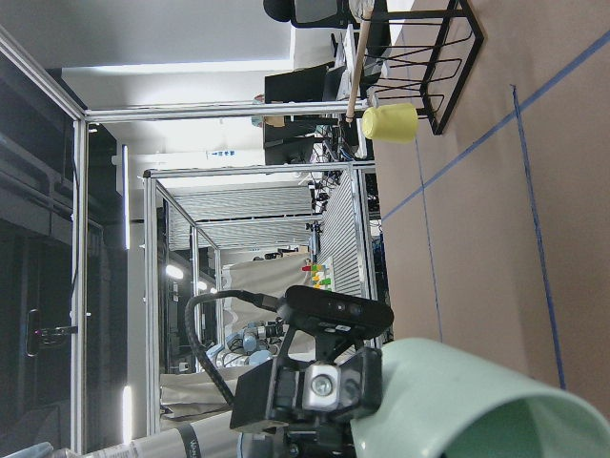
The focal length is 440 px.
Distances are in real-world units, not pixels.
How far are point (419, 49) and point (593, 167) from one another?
0.592 metres

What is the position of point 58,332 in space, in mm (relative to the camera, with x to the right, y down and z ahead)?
(-695, 295, 1235)

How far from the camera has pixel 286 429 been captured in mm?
289

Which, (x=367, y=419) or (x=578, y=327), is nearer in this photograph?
(x=367, y=419)

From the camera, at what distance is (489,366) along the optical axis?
0.537ft

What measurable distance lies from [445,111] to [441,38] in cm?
14.2

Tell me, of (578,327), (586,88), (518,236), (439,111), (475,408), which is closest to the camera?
(475,408)

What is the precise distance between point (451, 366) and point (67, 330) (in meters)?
1.307

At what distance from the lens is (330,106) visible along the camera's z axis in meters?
1.430

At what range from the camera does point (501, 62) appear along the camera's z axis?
2.110ft

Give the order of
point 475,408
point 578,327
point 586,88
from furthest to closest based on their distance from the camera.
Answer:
point 578,327, point 586,88, point 475,408

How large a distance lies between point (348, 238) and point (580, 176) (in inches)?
69.83

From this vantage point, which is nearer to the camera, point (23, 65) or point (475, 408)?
point (475, 408)

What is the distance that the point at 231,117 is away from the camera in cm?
139.5

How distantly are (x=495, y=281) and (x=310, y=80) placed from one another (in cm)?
183.7

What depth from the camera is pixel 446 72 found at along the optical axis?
0.827 m

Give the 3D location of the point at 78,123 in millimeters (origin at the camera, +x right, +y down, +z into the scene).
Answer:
(-693, -317, 1341)

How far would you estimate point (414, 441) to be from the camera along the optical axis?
149 mm

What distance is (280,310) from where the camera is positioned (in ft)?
1.100

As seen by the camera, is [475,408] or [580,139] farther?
[580,139]

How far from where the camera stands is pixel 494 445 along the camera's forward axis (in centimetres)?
20.1

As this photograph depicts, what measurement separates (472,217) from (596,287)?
30.3 centimetres

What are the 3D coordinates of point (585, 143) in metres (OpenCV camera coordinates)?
(0.309, -0.093, 0.486)
